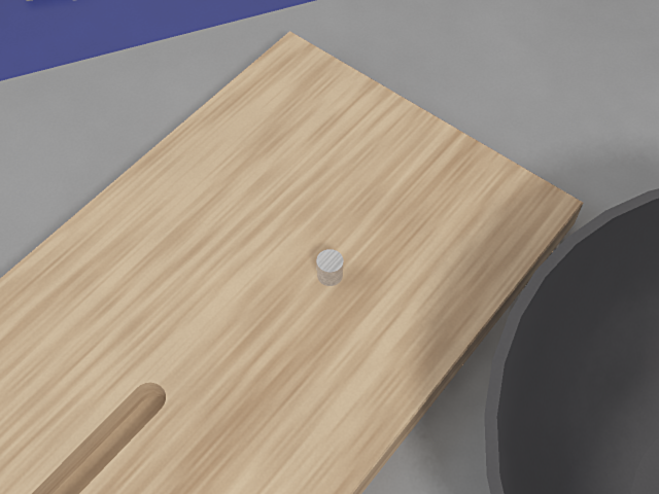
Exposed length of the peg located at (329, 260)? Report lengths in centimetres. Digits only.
1
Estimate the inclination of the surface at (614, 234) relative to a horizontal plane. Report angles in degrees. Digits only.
77
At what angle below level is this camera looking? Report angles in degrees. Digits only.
58
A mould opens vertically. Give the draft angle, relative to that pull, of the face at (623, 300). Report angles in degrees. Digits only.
34
